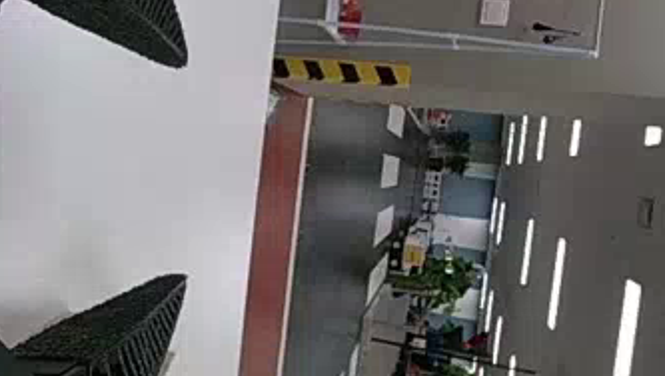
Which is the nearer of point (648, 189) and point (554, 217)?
point (648, 189)

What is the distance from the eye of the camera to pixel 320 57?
2.196 meters

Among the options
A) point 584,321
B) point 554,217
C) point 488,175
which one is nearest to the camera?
point 584,321

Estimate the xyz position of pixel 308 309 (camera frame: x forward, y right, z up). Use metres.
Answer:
(3.830, -0.202, -1.050)

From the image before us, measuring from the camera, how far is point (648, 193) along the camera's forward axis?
358.5cm

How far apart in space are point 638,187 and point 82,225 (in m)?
4.595

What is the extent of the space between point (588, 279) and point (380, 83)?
419.2cm

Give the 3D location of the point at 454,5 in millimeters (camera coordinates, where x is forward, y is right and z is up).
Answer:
(2015, 588, 881)

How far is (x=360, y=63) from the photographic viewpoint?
2.149 meters

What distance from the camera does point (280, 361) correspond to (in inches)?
127.60

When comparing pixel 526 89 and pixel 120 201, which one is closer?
pixel 120 201

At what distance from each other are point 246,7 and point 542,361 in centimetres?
731.3

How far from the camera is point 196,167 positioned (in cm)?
45.8

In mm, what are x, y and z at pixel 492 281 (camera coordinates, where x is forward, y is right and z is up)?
(11765, 4404, -2552)

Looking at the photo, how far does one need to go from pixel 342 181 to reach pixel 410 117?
222.06 inches

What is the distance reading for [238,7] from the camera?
49.0cm

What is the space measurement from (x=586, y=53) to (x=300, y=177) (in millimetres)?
2016

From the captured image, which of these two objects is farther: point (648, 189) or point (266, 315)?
point (648, 189)

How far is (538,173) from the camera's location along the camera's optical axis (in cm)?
832.4

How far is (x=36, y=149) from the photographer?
0.934 feet

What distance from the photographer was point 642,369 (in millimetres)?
3344

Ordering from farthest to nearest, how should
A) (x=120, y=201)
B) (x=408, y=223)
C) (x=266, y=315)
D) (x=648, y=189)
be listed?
(x=408, y=223) > (x=648, y=189) > (x=266, y=315) > (x=120, y=201)

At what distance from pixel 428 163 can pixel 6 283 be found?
1469.7 centimetres
